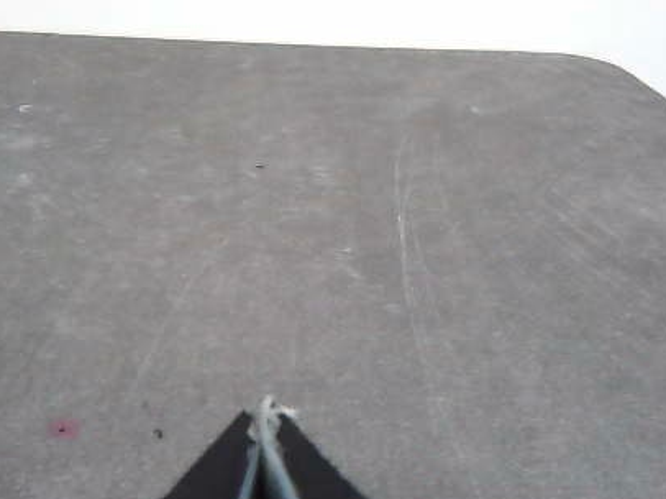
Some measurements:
If I'm looking through this camera, how far away is the surface at (551, 373)? 34.0 cm
When you look at this photo, can you tell me which of the two, the surface at (291, 240) or the surface at (212, 160), is positioned farther away from the camera that took it? the surface at (212, 160)
Give me the difference in range between the surface at (294, 166) and the surface at (387, 466), the first being farther. 22.3 cm
Is the surface at (433, 283) less than 28 cm away from where the picture was taken? Reply YES or NO. NO
